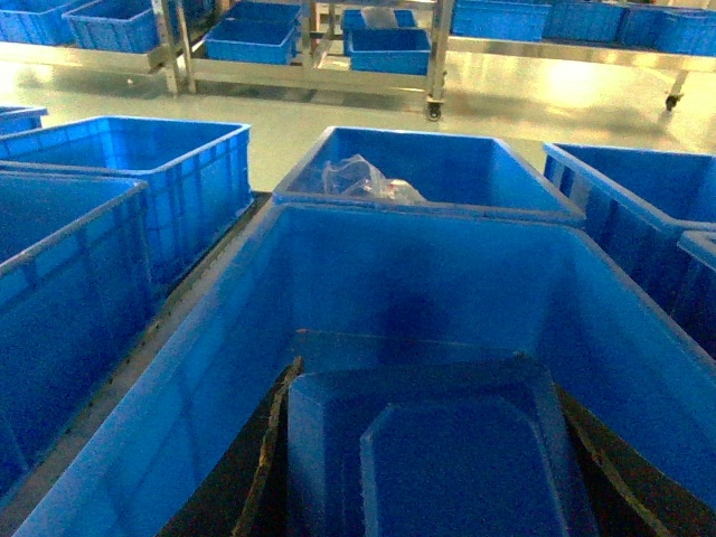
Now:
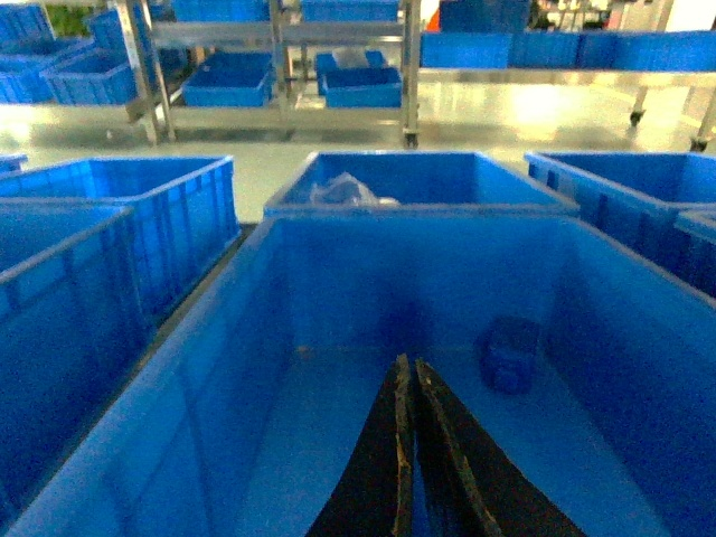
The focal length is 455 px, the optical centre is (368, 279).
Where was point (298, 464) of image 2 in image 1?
hidden
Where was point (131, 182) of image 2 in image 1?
[148, 143]
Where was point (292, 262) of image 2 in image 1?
[297, 249]
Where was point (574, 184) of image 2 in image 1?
[588, 184]
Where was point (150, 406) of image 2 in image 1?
[147, 411]
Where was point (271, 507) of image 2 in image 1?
hidden
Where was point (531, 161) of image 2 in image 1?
[550, 153]
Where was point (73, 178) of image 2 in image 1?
[91, 135]
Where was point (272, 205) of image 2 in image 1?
[281, 192]
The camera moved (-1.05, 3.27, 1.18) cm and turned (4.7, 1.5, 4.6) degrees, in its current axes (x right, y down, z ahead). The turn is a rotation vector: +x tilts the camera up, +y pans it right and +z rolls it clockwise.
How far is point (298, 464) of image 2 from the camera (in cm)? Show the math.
Match in image 1: hidden, so can't triangulate
Depth by eye: about 35.8 cm
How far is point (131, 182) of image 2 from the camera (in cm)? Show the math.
Match in image 1: (148, 143)
Lens distortion: small
With the camera's turn undone = (148, 143) rotated by (-4.7, -1.5, -4.6) degrees = (129, 199)
Parallax in y = 199 - 182 = 17 px
Pixels from centre = 199 - 279 = -80 px
Depth = (focal length * move down - pixels from centre * move ahead) / parallax = (455 * 3.27 - (-80) * 1.18) / 17 = (1487.85 - (-94.4)) / 17 = 1582.25 / 17 = 93.1 cm
